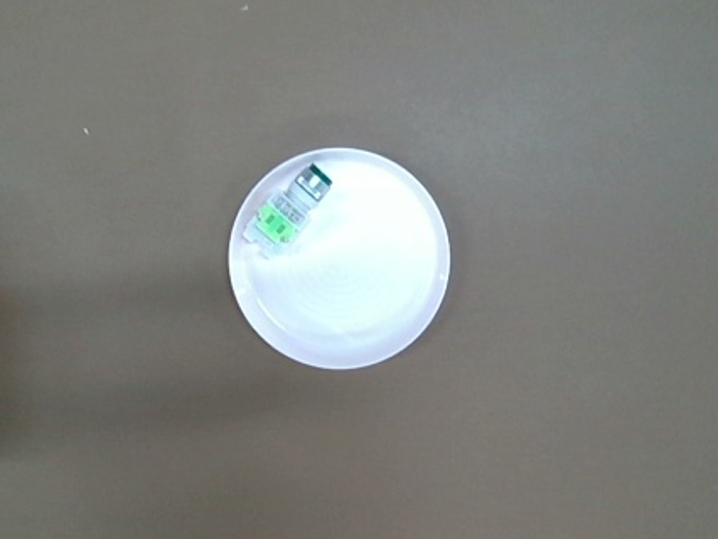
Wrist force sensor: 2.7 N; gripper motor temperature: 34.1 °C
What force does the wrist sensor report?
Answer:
The wrist force sensor reports 2.7 N.
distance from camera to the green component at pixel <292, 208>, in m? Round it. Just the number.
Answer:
0.53
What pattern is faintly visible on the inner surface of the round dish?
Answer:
Faint concentric rings are visible on its inner surface.
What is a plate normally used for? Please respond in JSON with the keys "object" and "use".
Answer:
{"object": "plate", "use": "holding or serving food"}
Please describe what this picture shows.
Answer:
The picture shows a round white plate on a plain brownish-grey surface, with a small green, grey and clear component resting near the plate's edge.
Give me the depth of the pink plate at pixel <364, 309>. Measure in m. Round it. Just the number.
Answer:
0.57
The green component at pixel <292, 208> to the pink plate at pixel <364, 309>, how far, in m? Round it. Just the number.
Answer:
0.11
